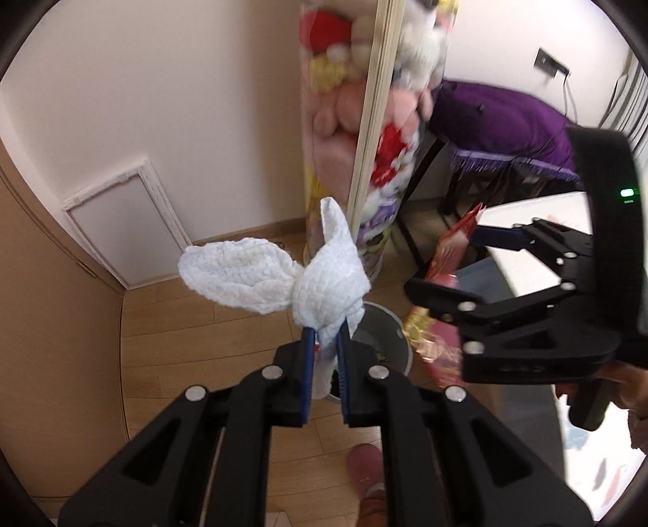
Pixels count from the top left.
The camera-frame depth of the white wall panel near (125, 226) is 0.620 m.
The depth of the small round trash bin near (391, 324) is 0.557 m.
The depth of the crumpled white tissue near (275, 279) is 0.119 m.
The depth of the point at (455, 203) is 0.968 m.
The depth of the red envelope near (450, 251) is 0.167 m.
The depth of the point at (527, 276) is 0.329 m.
